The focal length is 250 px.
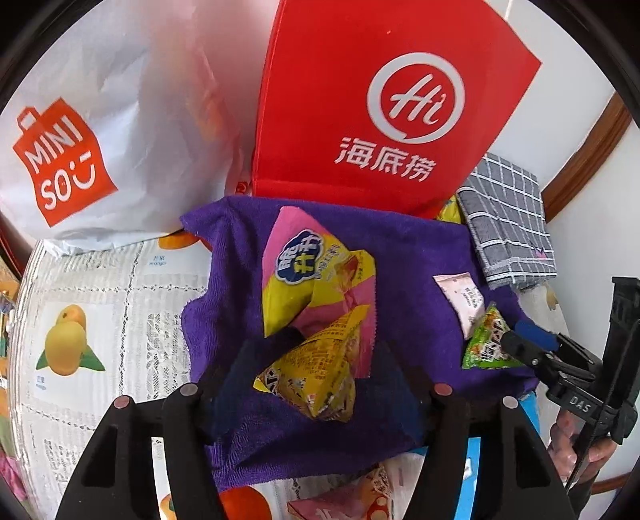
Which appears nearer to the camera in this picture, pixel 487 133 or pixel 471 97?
pixel 471 97

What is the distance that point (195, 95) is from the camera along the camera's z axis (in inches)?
4.73

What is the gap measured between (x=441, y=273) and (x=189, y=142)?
276 mm

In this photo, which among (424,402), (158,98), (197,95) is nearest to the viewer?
(424,402)

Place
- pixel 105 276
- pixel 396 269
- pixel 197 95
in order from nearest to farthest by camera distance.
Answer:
1. pixel 197 95
2. pixel 105 276
3. pixel 396 269

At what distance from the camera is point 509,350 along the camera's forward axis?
15.5 cm

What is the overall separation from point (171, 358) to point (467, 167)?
32.4 cm

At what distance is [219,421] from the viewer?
2.67 inches

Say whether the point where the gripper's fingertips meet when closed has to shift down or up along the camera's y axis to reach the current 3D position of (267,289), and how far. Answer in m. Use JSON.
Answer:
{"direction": "up", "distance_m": 0.027}

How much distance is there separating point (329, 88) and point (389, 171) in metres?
0.099

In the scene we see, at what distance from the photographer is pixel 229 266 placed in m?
0.171

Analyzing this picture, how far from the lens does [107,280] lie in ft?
0.536

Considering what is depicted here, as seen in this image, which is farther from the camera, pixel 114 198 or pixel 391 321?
pixel 391 321

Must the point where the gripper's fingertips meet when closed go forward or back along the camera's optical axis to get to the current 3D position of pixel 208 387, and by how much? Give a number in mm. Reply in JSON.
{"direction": "back", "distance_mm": 56}

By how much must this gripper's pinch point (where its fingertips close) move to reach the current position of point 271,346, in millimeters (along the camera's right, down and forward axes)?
(-28, 9, 21)

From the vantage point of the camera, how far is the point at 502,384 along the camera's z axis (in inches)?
7.72

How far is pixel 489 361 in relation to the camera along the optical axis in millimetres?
189

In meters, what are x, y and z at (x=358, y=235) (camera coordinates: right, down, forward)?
(0.042, -0.041, 0.237)

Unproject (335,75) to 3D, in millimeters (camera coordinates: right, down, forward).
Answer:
(13, -134, 122)

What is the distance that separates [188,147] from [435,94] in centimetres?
18.9

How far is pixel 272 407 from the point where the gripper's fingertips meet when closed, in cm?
6.2

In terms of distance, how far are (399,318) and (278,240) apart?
5.04 inches

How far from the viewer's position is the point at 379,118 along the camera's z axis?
0.154 m

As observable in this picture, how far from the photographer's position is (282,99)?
0.442ft

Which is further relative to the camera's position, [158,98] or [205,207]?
[205,207]

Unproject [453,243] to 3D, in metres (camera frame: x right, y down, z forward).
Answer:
(0.170, -0.043, 0.266)

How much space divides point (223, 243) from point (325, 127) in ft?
0.382
